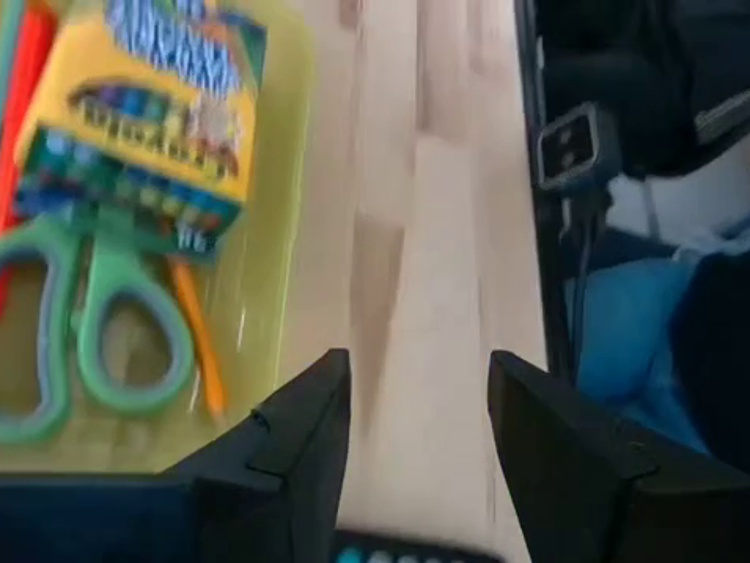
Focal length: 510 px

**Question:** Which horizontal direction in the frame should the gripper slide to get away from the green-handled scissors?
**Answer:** Right.

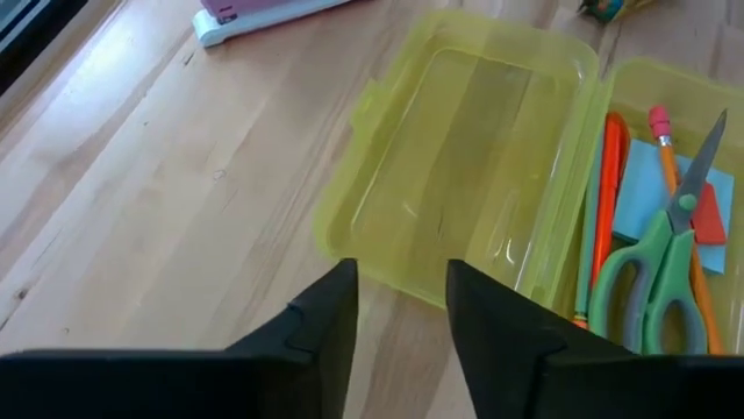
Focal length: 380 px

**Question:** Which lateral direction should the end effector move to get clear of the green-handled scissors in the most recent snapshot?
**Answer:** Left.

